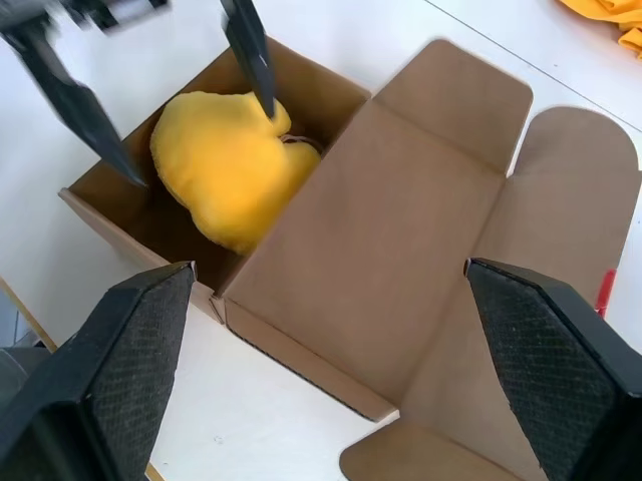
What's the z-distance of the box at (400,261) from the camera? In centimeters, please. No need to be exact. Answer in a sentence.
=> The photo places the box at (400,261) at a depth of 22 centimetres.
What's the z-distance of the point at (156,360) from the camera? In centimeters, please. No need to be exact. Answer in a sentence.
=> The photo places the point at (156,360) at a depth of 8 centimetres.
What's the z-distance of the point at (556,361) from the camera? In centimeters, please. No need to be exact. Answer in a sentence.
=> The photo places the point at (556,361) at a depth of 7 centimetres.
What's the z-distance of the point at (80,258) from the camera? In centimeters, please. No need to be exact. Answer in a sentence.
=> The photo places the point at (80,258) at a depth of 23 centimetres.
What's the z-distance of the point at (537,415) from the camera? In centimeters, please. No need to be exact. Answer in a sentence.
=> The photo places the point at (537,415) at a depth of 7 centimetres.
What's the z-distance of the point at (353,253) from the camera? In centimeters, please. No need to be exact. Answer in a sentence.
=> The photo places the point at (353,253) at a depth of 21 centimetres.
